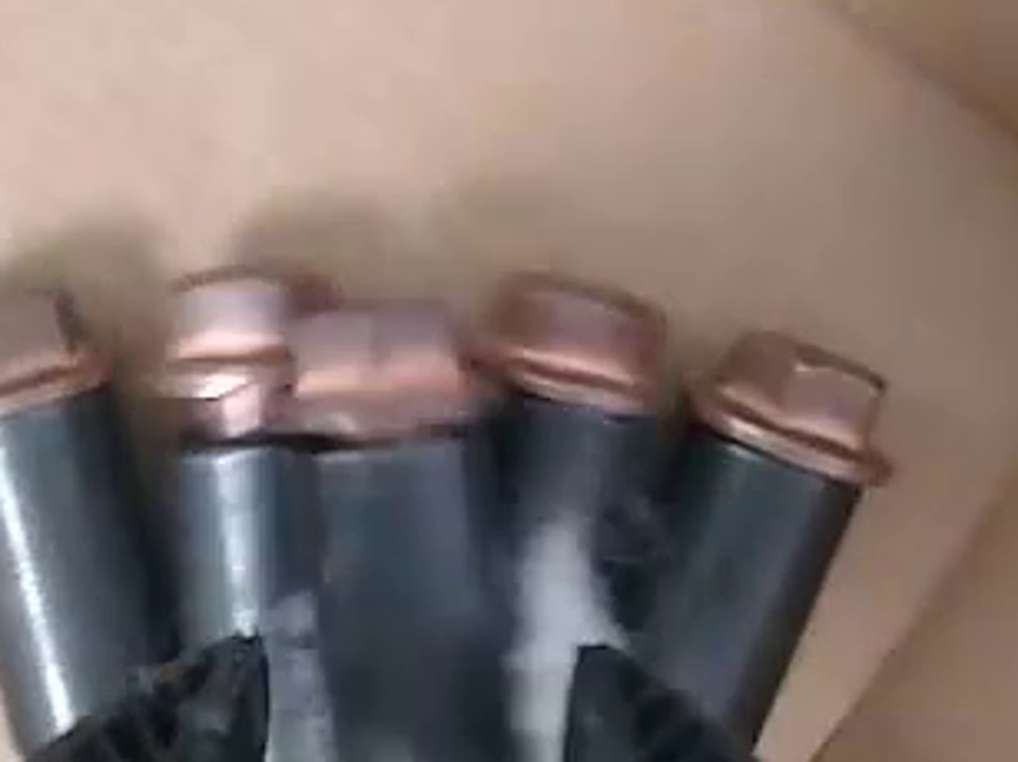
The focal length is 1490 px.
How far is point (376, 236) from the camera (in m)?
0.157
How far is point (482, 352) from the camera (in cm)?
15.6
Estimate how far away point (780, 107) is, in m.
0.159
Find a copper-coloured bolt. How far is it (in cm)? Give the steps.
Position in the image: (784, 399)
Edge pixels: (717, 370), (871, 432)
Span in pixels = √((871 − 717)² + (432 − 370)²) = 166 px
Real span ≈ 1.7 cm
Depth = focal length × real span / span in pixels = 1490 × 1.7 / 166 = 15.3 cm
